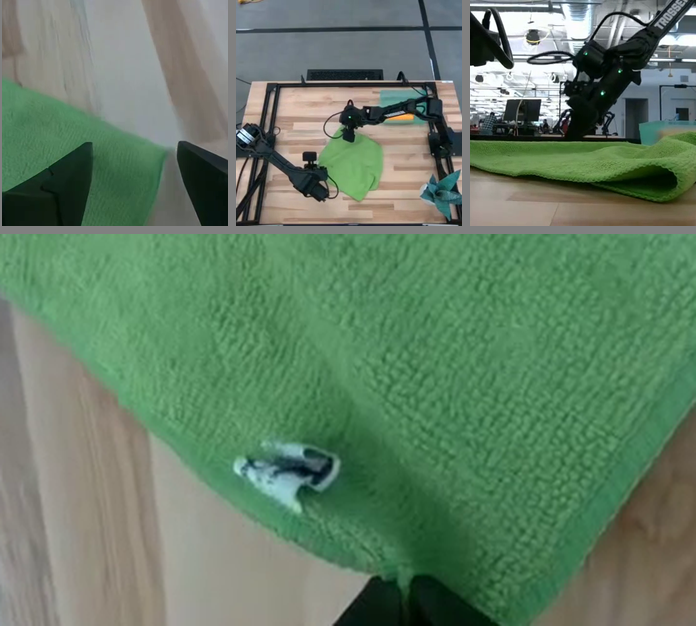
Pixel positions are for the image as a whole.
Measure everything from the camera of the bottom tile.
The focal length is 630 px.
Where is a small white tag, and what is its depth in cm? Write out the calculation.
Pixel: (290, 473)
Endpoints: (269, 494), (301, 444)
Size in the image = √((301 - 269)² + (494 - 444)²) = 59 px
Actual size ≈ 1.3 cm
Distance from the camera = focal length · actual size / size in the image = 630 · 1.3 / 59 = 13.9 cm
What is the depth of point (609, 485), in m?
0.111
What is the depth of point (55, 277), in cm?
14.6
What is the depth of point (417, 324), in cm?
11.4
